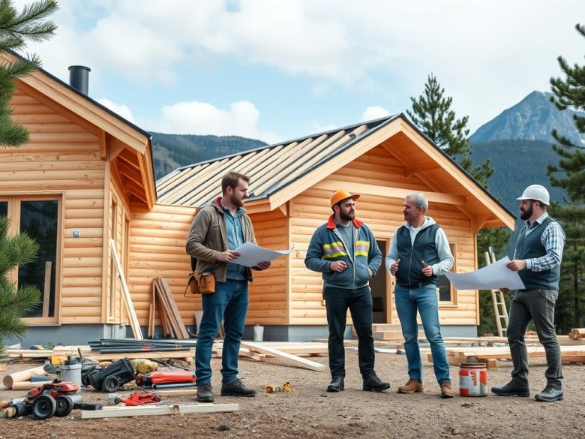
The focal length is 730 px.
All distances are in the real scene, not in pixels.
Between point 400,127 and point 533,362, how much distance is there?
6793mm

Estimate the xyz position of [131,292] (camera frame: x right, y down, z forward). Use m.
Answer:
(-3.38, 1.53, 15.37)

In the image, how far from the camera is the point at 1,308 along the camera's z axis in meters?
4.27

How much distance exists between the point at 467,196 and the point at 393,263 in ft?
36.7

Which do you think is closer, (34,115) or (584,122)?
(34,115)

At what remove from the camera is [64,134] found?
1177 centimetres

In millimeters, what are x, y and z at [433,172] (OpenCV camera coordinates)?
(3295, -1107, 16903)

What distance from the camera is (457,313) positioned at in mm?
17475

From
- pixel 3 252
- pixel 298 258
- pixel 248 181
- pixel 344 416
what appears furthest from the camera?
pixel 298 258

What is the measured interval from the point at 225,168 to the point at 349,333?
21.0 ft

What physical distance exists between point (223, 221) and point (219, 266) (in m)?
0.44

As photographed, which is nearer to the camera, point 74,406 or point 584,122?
point 74,406

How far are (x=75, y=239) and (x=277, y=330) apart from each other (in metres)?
5.11

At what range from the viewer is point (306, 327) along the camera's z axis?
594 inches

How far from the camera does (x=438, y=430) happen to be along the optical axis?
499cm

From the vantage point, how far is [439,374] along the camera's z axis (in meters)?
6.61

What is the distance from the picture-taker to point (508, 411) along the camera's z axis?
5744 mm

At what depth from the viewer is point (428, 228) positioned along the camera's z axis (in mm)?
6899

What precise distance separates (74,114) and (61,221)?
1.72m

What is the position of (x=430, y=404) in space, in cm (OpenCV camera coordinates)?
(117, 156, 609)

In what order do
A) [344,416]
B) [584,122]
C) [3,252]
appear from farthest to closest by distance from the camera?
[584,122], [344,416], [3,252]

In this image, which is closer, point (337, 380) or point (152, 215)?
point (337, 380)

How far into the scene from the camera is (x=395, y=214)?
16713 mm
